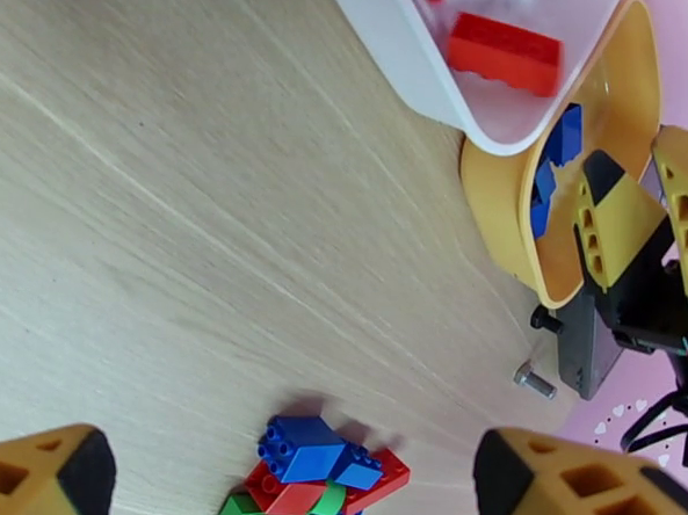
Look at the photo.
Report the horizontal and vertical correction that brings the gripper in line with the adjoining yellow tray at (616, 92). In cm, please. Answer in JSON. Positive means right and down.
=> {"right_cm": 30.9, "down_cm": -2.1}
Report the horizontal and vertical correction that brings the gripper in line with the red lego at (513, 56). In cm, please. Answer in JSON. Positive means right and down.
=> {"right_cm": 11.5, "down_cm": -5.6}
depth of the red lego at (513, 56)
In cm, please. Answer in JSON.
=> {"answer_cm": 22.4}
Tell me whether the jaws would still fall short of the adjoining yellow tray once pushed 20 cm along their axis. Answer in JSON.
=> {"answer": true}
